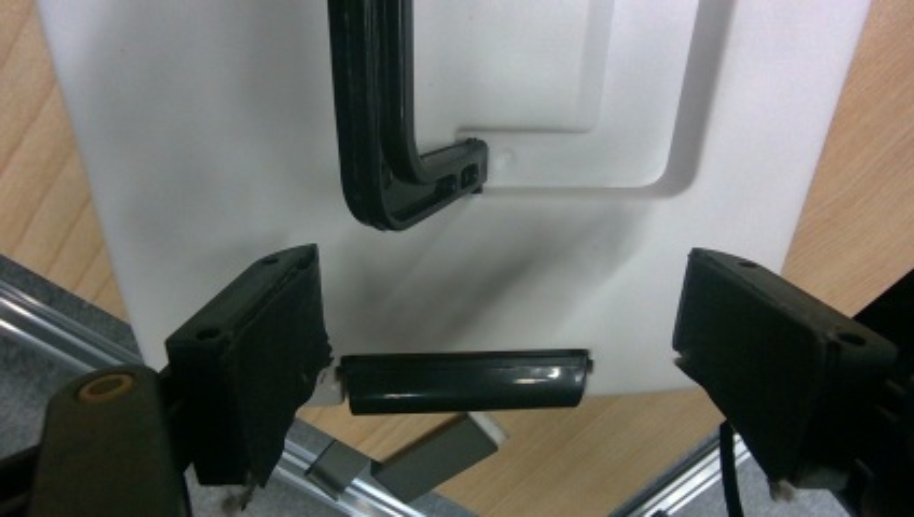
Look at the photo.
What's the length of the vector from the lid near 216,162 to the black latch near 464,380?
(A) 5.7 cm (B) 8.2 cm
(B) 8.2 cm
In the real world, how long is the black latch near 464,380?
(A) 11.1 cm (B) 6.6 cm (C) 18.6 cm (D) 4.0 cm
(B) 6.6 cm
Figure out whether the handle near 378,138 or the lid near 216,162 is nearer the camera.
(A) the handle (B) the lid
(A) the handle
